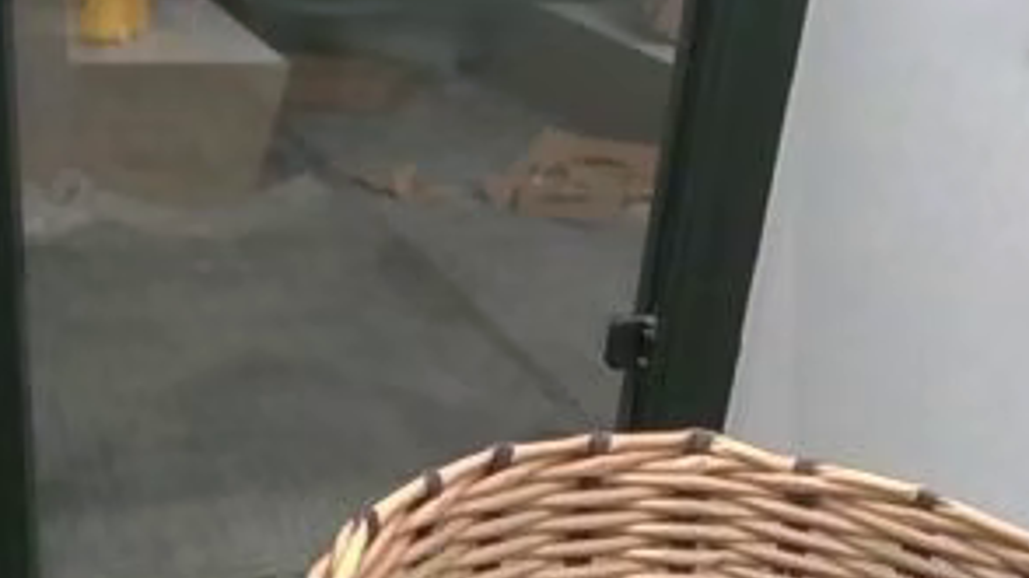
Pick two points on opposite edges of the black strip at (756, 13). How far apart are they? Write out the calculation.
Actual span ≈ 16.1 cm
Edge pixels: (690, 0), (804, 23)
Apparent span = √((804 − 690)² + (23 − 0)²) = 116 px
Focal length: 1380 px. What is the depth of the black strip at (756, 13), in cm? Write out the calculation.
Distance from the camera = focal length × actual span ÷ apparent span = 1380 × 16.1 ÷ 116 = 191.5 cm
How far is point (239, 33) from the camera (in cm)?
166.3
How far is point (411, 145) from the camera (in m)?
1.809
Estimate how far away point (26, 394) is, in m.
1.768
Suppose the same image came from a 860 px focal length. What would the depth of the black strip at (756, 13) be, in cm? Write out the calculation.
Distance from the camera = focal length × actual span ÷ apparent span = 860 × 16.1 ÷ 116 = 119.4 cm
